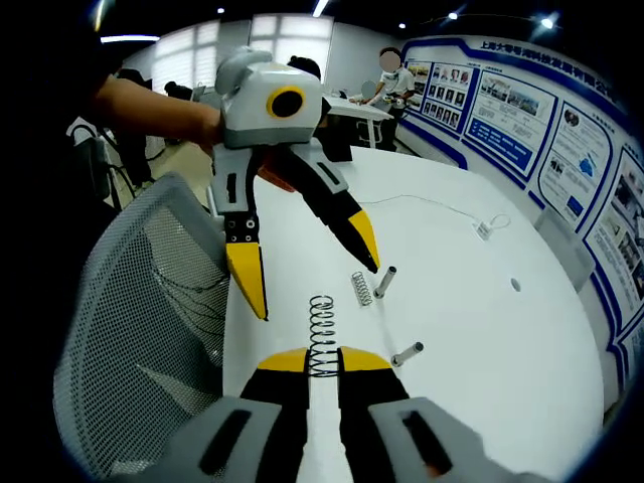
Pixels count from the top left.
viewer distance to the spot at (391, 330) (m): 0.26
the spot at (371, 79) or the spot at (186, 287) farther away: spot at (371, 79)
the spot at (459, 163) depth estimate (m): 2.30
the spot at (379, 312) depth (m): 0.28
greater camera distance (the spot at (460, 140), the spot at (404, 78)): spot at (460, 140)
